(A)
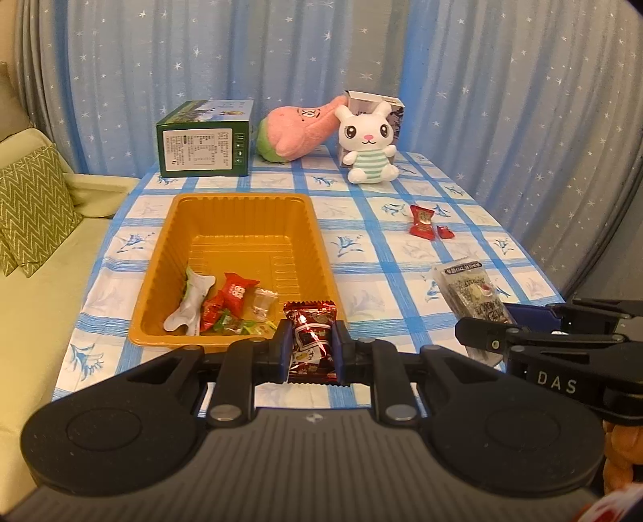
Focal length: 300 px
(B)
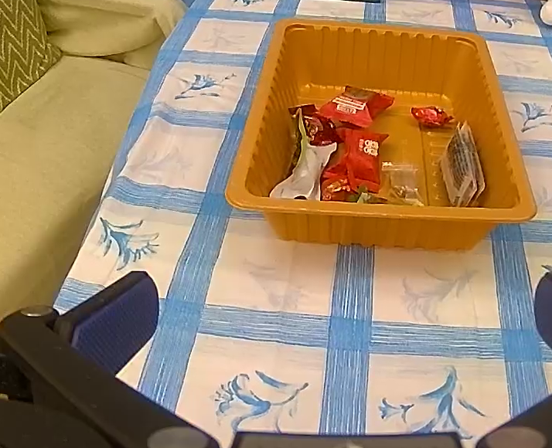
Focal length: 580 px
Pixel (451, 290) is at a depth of 410 mm.
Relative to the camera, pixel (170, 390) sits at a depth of 364 mm.
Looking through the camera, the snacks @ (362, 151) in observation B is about 484 mm away.
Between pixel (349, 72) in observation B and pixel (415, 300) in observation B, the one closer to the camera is pixel (415, 300) in observation B.
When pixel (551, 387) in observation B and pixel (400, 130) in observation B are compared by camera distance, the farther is pixel (400, 130) in observation B.
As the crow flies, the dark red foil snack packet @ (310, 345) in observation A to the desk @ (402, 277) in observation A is 332 mm.
